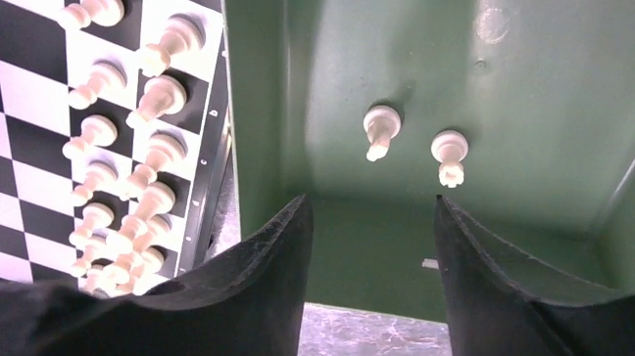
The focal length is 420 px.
<question>Hit the chequered board located at (x=29, y=60) from its right side, as seen in the image: would it move toward the picture's middle?
(a) yes
(b) no</question>
<answer>b</answer>
<question>Which image direction, left or right, takes a centred tool toward the chequered board located at (x=29, y=60)?
(a) right
(b) left</question>
<answer>b</answer>
